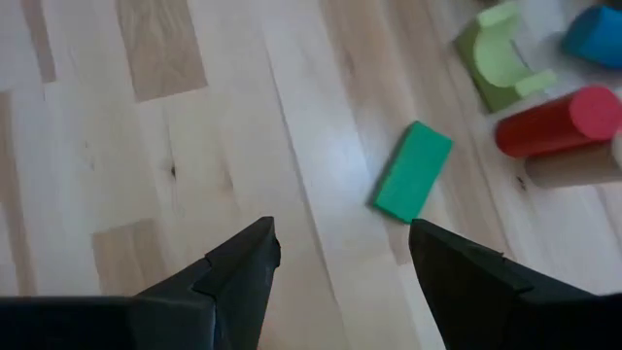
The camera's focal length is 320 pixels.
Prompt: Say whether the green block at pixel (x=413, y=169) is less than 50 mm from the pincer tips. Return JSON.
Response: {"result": false}

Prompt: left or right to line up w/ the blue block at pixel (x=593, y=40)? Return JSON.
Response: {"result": "right"}

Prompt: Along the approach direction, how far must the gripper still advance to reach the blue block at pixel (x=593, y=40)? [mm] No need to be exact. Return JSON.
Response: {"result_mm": 130}

